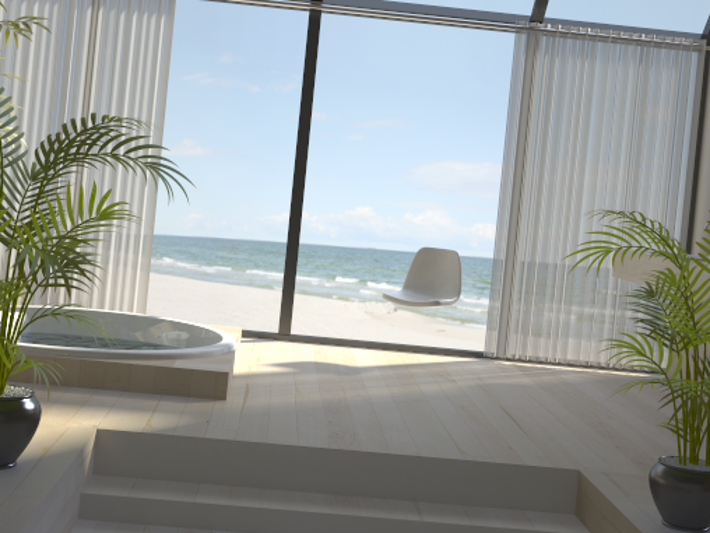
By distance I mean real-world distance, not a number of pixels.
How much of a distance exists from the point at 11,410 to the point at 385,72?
14.4 m

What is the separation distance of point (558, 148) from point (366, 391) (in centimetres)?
229

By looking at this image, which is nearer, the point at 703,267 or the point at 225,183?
the point at 703,267

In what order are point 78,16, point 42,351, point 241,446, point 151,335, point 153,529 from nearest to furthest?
point 153,529 < point 241,446 < point 42,351 < point 151,335 < point 78,16

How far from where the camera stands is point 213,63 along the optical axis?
1757cm

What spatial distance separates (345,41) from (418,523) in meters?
13.9

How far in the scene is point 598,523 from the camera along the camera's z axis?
14.6 feet

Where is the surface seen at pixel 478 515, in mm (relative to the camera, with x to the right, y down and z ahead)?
(457, 916, 4638)

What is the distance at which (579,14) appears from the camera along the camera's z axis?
17521 mm

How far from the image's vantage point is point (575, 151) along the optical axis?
7578 mm

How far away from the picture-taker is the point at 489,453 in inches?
194

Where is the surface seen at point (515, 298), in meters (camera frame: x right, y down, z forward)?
(0.99, 0.20, 7.66)

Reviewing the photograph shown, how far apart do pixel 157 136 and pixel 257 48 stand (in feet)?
34.3

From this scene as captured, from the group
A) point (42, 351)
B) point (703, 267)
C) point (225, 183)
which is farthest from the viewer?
point (225, 183)

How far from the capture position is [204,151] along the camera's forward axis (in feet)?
57.9

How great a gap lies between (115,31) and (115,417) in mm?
3279

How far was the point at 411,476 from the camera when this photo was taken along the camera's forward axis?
4.74 meters

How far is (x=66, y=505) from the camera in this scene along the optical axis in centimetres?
411

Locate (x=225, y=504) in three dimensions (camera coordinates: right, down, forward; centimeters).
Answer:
(-46, 84, 445)

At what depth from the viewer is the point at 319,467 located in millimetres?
4723

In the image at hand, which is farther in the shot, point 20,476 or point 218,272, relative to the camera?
point 218,272

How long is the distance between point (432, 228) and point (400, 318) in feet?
4.53

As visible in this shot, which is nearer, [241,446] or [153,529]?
[153,529]
